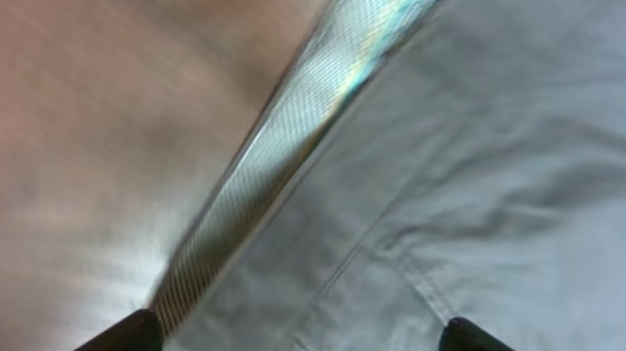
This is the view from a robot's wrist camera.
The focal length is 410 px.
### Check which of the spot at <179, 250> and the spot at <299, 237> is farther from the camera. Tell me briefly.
The spot at <179, 250>, by depth.

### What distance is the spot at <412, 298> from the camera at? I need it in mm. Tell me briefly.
Roughly 157 mm.

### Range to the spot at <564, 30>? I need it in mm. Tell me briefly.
Roughly 146 mm.

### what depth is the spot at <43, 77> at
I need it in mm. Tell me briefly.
About 143 mm from the camera.

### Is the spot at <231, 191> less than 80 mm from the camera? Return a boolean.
False

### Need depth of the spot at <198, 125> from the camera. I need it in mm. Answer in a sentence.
It's roughly 152 mm from the lens.

